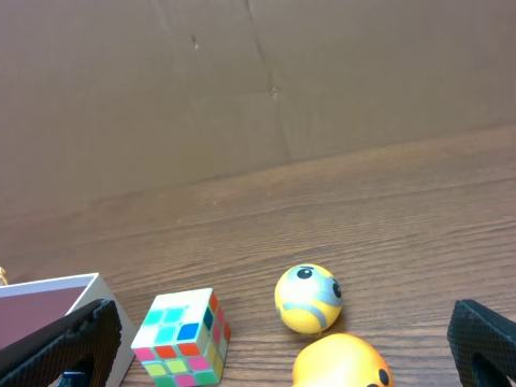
**Question:** If someone pokes the left side of the orange toy at 339,361 from the camera's perspective, does it slide farther or closer with respect to the cube at 181,342?
**Answer:** farther

**Question:** Viewing this photo on a small screen that starts at the top and scrolls down, which of the orange toy at 339,361 or the yellow ball toy at 307,288 comes into view first?
**Answer:** the yellow ball toy

**Question:** Does the cube at 181,342 sit sideways between the orange toy at 339,361 and the image's right edge?
**Answer:** no

